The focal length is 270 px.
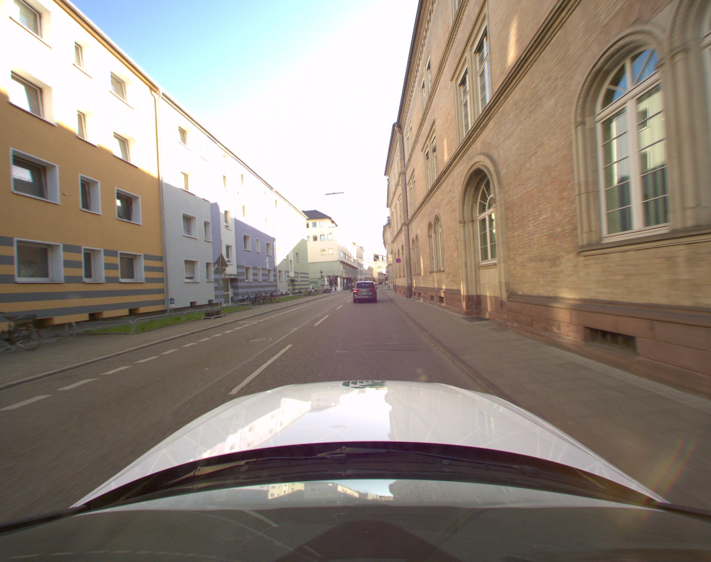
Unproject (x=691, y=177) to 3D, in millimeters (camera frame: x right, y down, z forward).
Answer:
(3732, -1134, 3004)

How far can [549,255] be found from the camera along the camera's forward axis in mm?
5264

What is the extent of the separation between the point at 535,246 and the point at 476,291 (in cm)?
413

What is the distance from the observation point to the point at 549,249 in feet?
17.3

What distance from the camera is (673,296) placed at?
10.4 feet

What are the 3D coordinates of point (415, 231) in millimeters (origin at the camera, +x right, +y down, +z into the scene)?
(3883, -3346, 18758)

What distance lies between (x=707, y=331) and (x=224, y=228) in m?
22.7

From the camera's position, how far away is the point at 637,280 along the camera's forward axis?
3576mm

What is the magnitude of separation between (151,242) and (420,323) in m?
13.8

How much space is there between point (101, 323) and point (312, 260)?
47813mm

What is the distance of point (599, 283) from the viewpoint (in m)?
4.18

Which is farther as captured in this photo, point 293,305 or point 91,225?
point 293,305

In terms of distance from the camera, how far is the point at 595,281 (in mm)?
4250

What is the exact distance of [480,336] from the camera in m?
6.36

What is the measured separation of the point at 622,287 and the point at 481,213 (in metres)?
5.87

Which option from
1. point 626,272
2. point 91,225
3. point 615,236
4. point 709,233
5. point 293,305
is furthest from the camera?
point 293,305

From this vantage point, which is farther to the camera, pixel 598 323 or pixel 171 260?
pixel 171 260

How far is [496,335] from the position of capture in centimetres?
622

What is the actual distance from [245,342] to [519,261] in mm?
7214

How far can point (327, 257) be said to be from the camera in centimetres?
5659

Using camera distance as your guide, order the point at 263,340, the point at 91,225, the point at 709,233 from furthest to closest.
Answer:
the point at 91,225
the point at 263,340
the point at 709,233

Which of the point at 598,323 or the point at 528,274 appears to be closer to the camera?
the point at 598,323

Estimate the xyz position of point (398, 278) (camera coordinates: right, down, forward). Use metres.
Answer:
(4.01, -0.12, 28.27)
